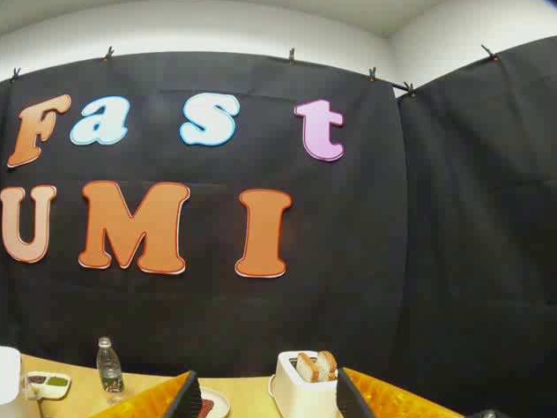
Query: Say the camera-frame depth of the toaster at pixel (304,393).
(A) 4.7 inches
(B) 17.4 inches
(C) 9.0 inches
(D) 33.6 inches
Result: B
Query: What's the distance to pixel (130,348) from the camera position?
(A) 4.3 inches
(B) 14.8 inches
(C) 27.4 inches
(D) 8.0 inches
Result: C
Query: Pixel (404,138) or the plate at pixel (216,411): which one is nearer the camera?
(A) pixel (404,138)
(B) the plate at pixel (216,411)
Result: B
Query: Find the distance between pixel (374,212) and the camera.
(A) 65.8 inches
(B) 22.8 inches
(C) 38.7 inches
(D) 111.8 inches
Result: C
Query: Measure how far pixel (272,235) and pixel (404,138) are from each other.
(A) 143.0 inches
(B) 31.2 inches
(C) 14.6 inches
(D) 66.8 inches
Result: B
